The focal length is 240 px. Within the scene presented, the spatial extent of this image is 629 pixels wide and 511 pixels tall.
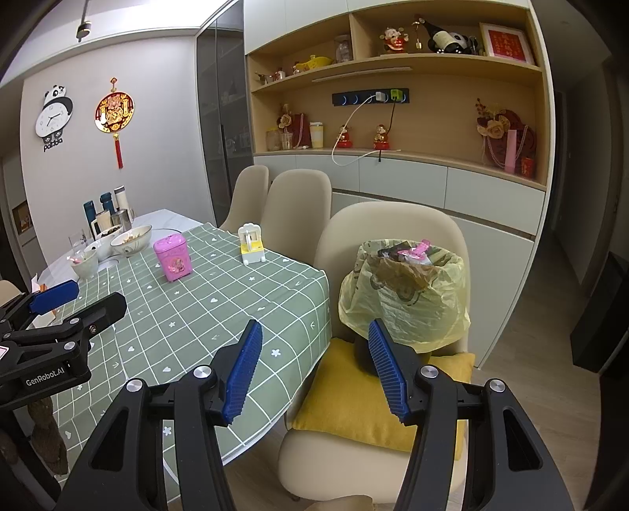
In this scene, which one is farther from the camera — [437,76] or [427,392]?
[437,76]

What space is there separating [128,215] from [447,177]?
4.917ft

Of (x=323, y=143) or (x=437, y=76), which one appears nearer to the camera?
(x=437, y=76)

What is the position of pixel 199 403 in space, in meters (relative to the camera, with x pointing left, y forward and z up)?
(0.036, 0.061, -0.044)

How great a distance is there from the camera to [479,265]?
33.77 inches

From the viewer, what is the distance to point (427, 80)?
0.86 metres

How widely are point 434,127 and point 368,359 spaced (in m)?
1.12

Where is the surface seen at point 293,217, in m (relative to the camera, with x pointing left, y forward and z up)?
(0.105, 1.183, 0.230)

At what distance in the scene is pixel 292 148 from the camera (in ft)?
4.90

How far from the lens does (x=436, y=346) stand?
389 mm

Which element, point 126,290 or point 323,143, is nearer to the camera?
point 126,290

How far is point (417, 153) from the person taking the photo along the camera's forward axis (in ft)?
3.38

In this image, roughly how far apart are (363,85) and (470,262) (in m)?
1.10

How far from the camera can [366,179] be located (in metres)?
1.07

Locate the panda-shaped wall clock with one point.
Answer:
(54, 118)

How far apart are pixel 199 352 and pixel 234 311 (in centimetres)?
10.8

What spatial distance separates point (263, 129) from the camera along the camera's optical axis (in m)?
1.48

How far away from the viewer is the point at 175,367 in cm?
30.6
